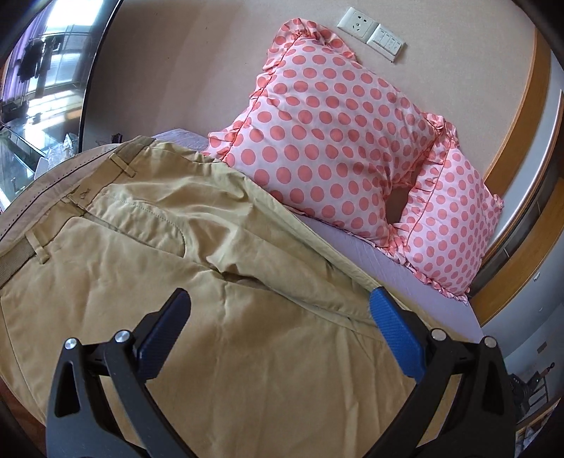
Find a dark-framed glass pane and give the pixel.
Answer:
[39,81]

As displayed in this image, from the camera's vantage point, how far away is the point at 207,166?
0.345 metres

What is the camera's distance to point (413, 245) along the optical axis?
0.482m

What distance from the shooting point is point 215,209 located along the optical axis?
0.291 meters

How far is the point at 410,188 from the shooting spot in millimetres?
527

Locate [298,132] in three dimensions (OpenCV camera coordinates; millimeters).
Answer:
(30, -177, 367)

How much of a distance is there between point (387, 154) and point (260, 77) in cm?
34.5

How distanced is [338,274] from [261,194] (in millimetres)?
173

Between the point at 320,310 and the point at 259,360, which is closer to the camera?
the point at 259,360

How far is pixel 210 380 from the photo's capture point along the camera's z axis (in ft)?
0.421

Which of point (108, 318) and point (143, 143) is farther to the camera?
point (143, 143)

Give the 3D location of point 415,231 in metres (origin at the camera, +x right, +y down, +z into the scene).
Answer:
(0.347, 0.003, 0.489)

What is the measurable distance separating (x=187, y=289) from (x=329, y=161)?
330 mm

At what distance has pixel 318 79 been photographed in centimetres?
36.4

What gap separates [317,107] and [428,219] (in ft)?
1.288

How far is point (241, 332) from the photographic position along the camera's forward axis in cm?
17.3

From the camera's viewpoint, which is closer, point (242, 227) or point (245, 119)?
point (242, 227)

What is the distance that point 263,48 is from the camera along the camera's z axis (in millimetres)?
396
